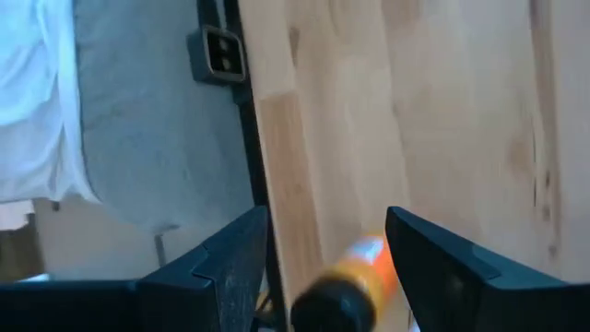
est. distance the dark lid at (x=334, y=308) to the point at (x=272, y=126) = 0.186 metres
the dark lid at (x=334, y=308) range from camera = 0.159 metres
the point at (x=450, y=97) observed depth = 0.214 metres
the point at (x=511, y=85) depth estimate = 0.195 metres
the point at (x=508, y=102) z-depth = 0.196 metres
